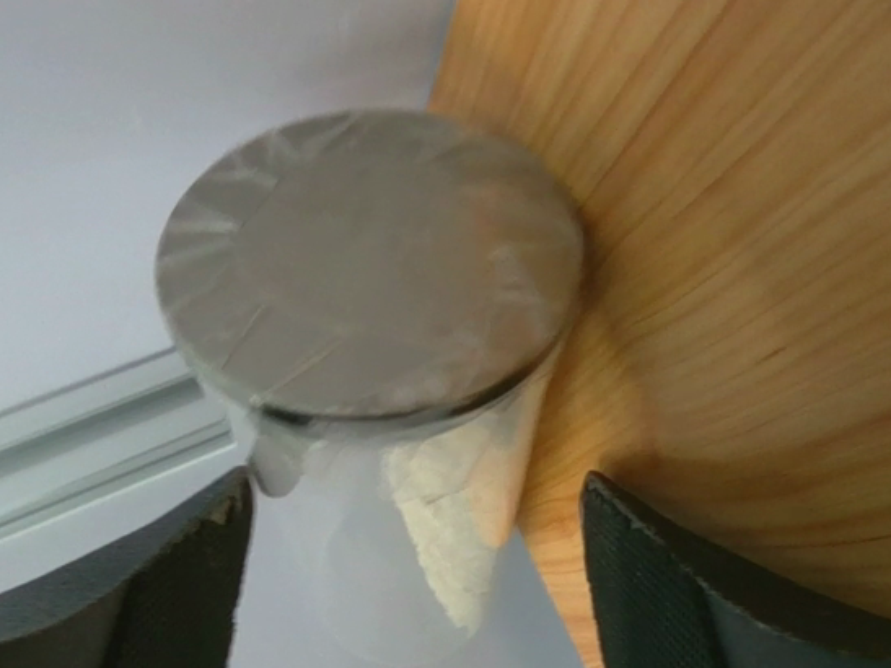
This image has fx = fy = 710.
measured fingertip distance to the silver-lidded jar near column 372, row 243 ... 0.06 m.
